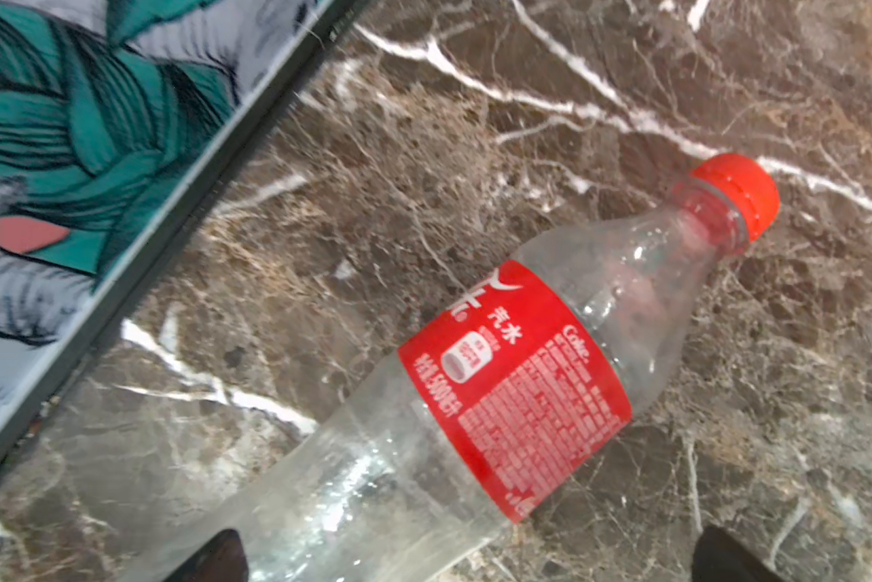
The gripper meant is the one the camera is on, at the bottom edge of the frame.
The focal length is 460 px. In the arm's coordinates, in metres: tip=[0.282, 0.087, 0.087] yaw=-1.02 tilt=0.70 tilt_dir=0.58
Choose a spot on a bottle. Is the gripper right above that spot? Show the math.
Bottle: pixel (479, 414)
Going straight down, the gripper lands at: (462, 520)
Gap right in the image ≈ 0.005 m
Gap up in the image ≈ 0.027 m
Image right, in the arm's axes = (cos(yaw), sin(yaw)) = (cos(-1.02), sin(-1.02)) = (0.523, -0.852)
Image up, in the arm's axes = (-sin(yaw), cos(yaw)) = (0.852, 0.523)
Move = gap right × image right + gap up × image up = 0.005 × (0.523, -0.852) + 0.027 × (0.852, 0.523) = (0.026, 0.010) m
Goal = tip + move = (0.282, 0.087) + (0.026, 0.010) = (0.308, 0.097) m
Length of the move = √(0.026² + 0.010²) = 0.028 m
Lined up (within 0.02 m)? 0.028 ≥ 0.02, so no
